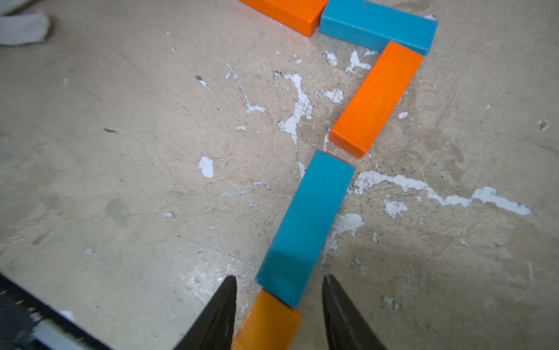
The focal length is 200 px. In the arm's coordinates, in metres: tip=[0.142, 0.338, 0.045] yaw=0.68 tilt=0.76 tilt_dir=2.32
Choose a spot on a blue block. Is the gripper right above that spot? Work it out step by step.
Blue block: pixel (295, 248)
Going straight down, the gripper lands at: (281, 278)
Gap right in the image: about 0.008 m
Gap up in the image: about 0.015 m
Image right, in the arm's axes = (cos(yaw), sin(yaw)) = (cos(0.68), sin(0.68)) = (0.778, 0.629)
Image up, in the arm's axes = (-sin(yaw), cos(yaw)) = (-0.629, 0.778)
Move = gap right * image right + gap up * image up = 0.008 * (0.778, 0.629) + 0.015 * (-0.629, 0.778) = (-0.003, 0.017) m
Goal = tip + move = (0.142, 0.338) + (-0.003, 0.017) = (0.139, 0.355) m
Length of the move = sqrt((-0.003)^2 + 0.017^2) = 0.017 m
Lined up (within 0.02 m)? 0.017 < 0.02, so yes
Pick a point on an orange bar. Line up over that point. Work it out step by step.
Orange bar: pixel (297, 13)
Going straight down, the gripper lands at: (281, 278)
Gap right in the image: about 0.014 m
Gap up in the image: about 0.193 m
Image right, in the arm's axes = (cos(yaw), sin(yaw)) = (cos(0.68), sin(0.68)) = (0.778, 0.629)
Image up, in the arm's axes = (-sin(yaw), cos(yaw)) = (-0.629, 0.778)
Move = gap right * image right + gap up * image up = 0.014 * (0.778, 0.629) + 0.193 * (-0.629, 0.778) = (-0.111, 0.159) m
Goal = tip + move = (0.142, 0.338) + (-0.111, 0.159) = (0.031, 0.497) m
Length of the move = sqrt((-0.111)^2 + 0.159^2) = 0.194 m
Lined up to begin with (within 0.02 m)? 0.194 >= 0.02, so no
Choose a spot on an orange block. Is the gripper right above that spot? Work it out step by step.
Orange block: pixel (364, 118)
Going straight down, the gripper lands at: (281, 278)
Gap right in the image: about 0.059 m
Gap up in the image: about 0.098 m
Image right, in the arm's axes = (cos(yaw), sin(yaw)) = (cos(0.68), sin(0.68)) = (0.778, 0.629)
Image up, in the arm's axes = (-sin(yaw), cos(yaw)) = (-0.629, 0.778)
Move = gap right * image right + gap up * image up = 0.059 * (0.778, 0.629) + 0.098 * (-0.629, 0.778) = (-0.016, 0.113) m
Goal = tip + move = (0.142, 0.338) + (-0.016, 0.113) = (0.126, 0.451) m
Length of the move = sqrt((-0.016)^2 + 0.113^2) = 0.114 m
Lined up (within 0.02 m)? 0.114 >= 0.02, so no
